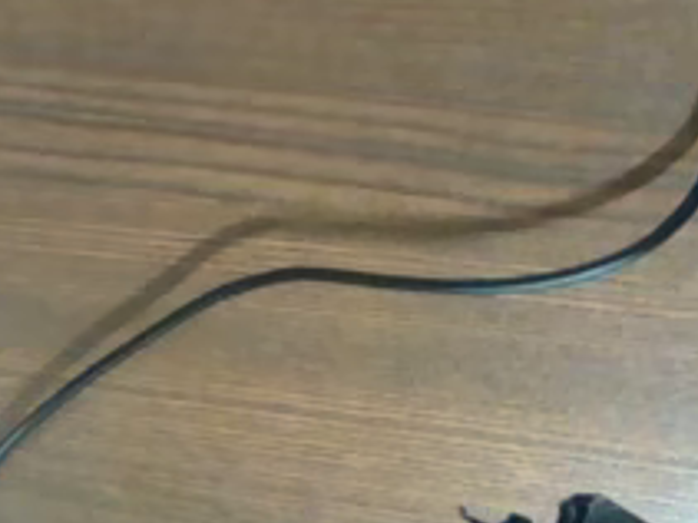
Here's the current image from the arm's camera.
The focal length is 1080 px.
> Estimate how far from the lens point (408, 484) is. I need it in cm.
around 36.5cm
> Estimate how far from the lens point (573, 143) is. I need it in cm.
around 35.2cm
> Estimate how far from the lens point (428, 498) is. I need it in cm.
around 36.5cm
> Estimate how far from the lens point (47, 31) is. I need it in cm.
around 35.8cm
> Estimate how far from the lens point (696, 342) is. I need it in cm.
around 35.6cm
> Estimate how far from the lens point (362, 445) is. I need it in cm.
around 36.5cm
